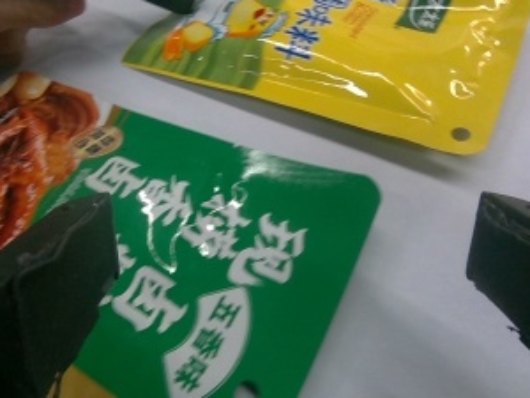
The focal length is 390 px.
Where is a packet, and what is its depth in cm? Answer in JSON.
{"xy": [380, 50], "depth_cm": 18.1}
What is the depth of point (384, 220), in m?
0.151
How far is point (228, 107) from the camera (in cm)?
19.8
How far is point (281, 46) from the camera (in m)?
0.191
